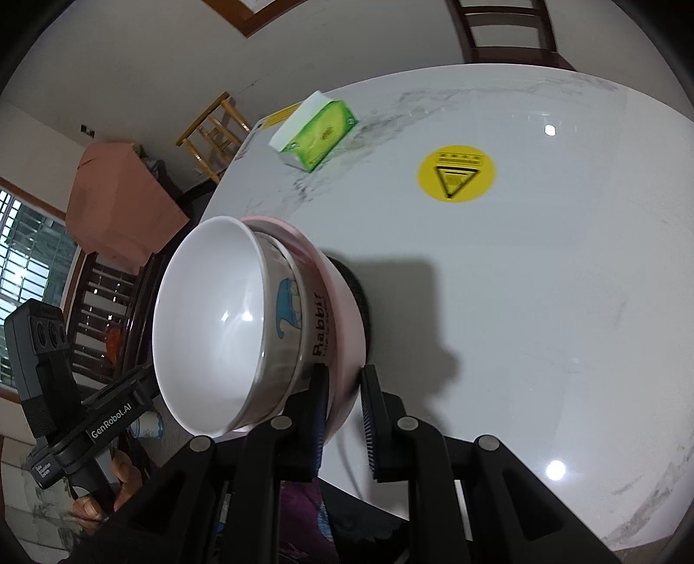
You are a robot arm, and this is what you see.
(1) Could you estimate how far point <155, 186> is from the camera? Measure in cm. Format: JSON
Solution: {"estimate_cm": 158.7}
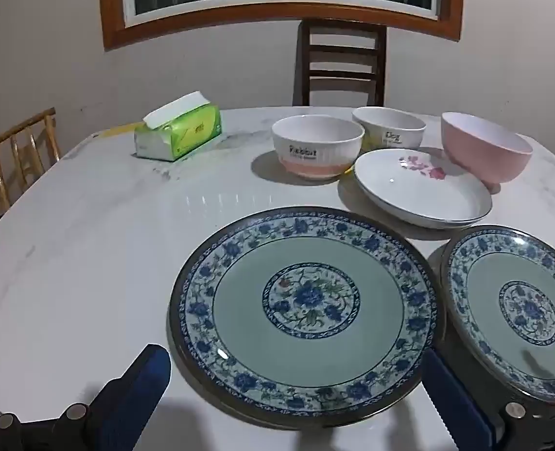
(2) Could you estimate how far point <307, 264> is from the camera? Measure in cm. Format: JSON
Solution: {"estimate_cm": 24.5}
